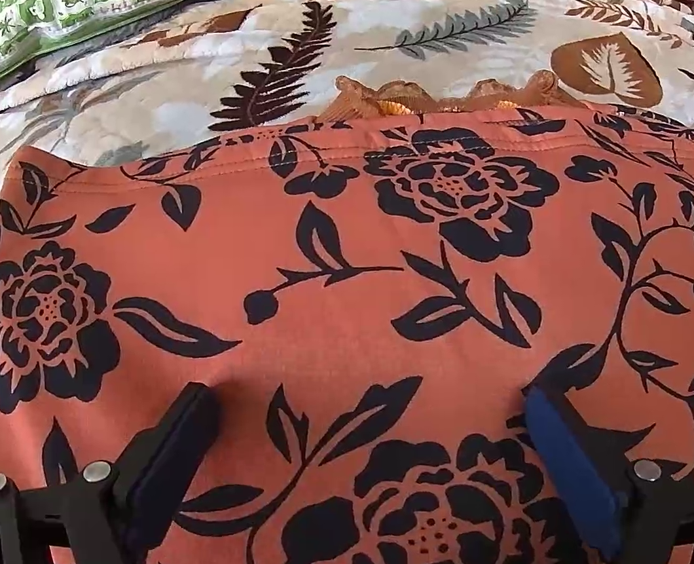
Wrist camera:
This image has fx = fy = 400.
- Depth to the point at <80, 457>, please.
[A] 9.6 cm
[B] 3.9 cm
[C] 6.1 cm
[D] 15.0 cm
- [A]
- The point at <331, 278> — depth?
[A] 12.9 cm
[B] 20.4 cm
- [A]
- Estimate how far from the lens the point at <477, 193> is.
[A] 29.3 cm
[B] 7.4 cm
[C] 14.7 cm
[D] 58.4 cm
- [C]
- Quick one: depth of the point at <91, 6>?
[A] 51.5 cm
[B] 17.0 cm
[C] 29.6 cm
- [C]
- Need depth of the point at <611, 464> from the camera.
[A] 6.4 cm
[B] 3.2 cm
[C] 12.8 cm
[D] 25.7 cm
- [A]
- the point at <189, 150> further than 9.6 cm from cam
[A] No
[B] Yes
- [B]
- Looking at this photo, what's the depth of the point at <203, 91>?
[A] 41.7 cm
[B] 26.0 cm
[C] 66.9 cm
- [B]
